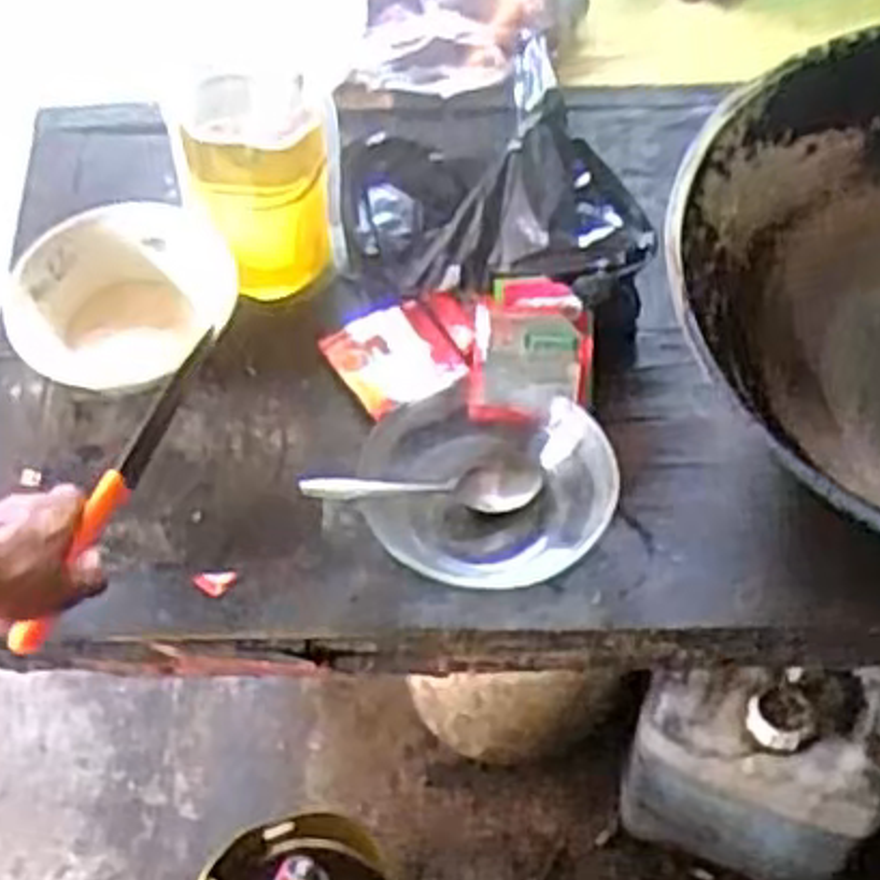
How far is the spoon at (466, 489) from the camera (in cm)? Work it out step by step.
Edge pixels: (298, 486), (544, 486)
Actual size parallel to the image plane ≈ 15.8 cm
Size in the image = 544 − 298 = 246 px
Focal length ≈ 1260 px
Depth = focal length × actual size / size in the image = 1260 × 15.8 / 246 = 80.9 cm
